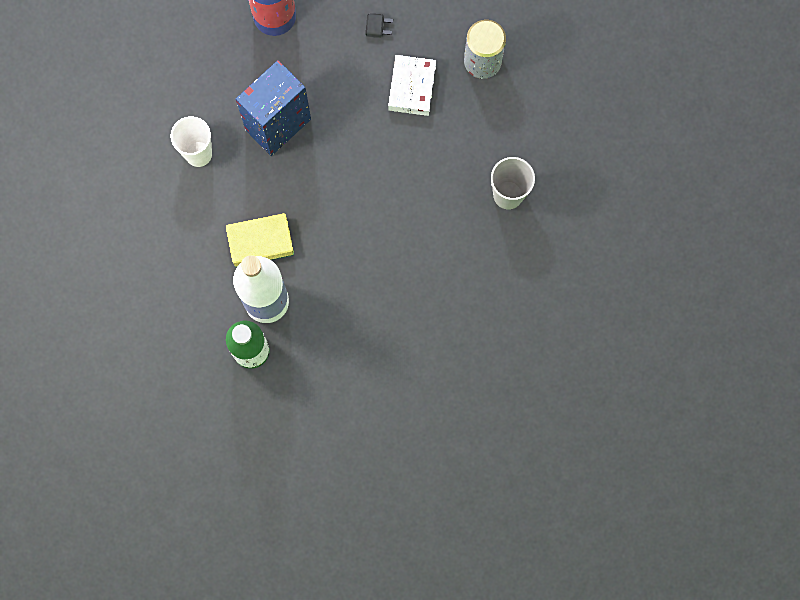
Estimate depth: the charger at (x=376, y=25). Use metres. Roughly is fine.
About 2.8 m.
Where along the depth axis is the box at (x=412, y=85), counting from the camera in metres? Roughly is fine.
About 2.8 m.
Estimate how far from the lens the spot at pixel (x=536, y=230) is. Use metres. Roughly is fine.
About 2.8 m.
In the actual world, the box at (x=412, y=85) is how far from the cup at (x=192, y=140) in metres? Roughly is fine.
About 0.4 m.
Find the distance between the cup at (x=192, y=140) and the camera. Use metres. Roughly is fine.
About 2.8 m.
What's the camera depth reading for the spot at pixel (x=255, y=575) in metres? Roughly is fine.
About 2.7 m.
